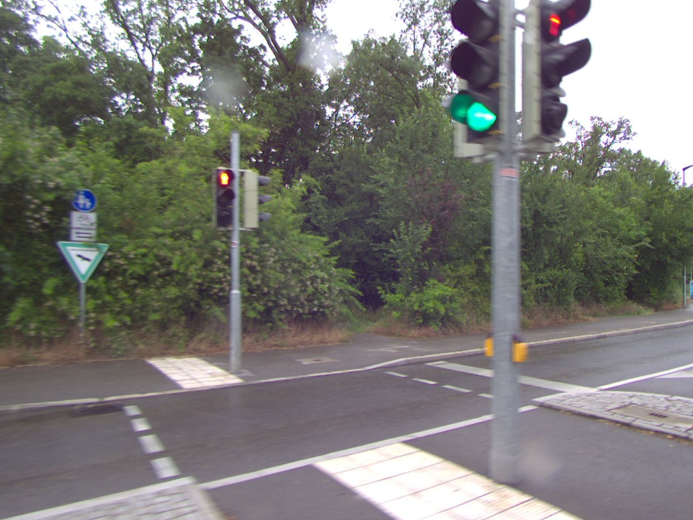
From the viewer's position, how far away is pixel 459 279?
48.8 feet

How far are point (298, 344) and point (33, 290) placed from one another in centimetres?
535

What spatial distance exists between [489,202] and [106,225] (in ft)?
30.4

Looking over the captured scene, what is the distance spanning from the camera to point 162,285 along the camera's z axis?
978 centimetres

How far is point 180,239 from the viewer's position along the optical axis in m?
10.2

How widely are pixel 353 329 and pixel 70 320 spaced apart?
743cm

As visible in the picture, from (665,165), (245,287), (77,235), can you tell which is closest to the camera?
(77,235)

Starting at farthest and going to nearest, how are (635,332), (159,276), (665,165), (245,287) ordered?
(665,165) > (635,332) > (245,287) > (159,276)

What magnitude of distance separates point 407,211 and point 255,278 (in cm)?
545

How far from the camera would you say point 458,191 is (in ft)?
48.9

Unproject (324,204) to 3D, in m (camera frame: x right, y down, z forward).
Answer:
(-0.93, -2.30, 20.64)

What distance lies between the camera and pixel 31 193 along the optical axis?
9.11m

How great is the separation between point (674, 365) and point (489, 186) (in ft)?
22.8

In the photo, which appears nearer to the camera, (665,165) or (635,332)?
(635,332)

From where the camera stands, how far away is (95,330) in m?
9.38

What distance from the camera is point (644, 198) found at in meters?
26.5

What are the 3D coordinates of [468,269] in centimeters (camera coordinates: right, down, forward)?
(403, 29, 1538)

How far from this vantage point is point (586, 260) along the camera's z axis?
75.1 feet

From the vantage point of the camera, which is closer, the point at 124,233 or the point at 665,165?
the point at 124,233

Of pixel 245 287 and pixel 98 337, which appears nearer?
pixel 98 337

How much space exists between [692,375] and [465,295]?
27.5 feet

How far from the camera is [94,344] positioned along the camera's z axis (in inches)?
369

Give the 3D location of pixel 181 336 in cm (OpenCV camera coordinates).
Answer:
(-353, 158, 1025)
